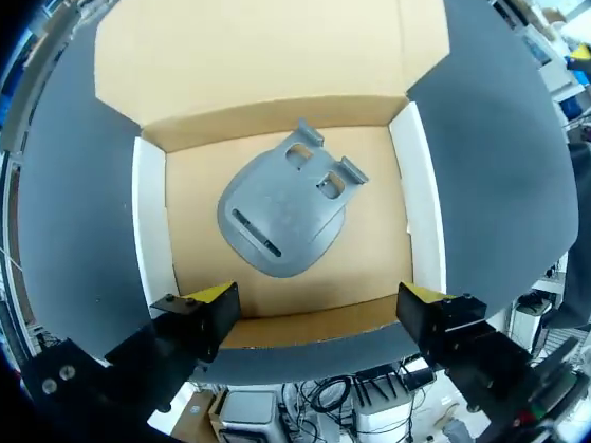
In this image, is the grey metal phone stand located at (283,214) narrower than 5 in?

Yes

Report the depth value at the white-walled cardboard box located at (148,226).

12.5 cm

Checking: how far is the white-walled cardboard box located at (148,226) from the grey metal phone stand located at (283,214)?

10.2 cm

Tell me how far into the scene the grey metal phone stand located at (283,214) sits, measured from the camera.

15.2 cm

